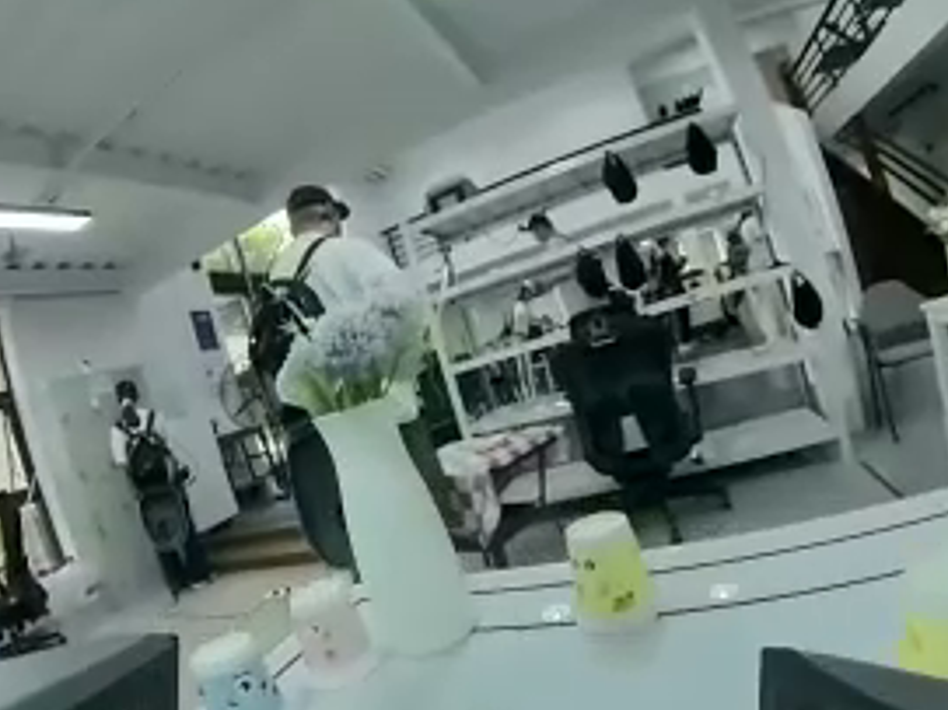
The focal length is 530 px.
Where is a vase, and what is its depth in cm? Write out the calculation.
Position in the image: (407, 568)
Endpoints: (350, 541), (438, 518)
Apparent size = sqrt((438 - 350)**2 + (541 - 518)**2) = 91 px
True size ~ 8.4 cm
Distance from the camera = focal length * true size / apparent size = 530 * 8.4 / 91 = 48.9 cm
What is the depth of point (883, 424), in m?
2.533
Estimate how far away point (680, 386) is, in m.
2.484
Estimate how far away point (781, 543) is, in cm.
44.1
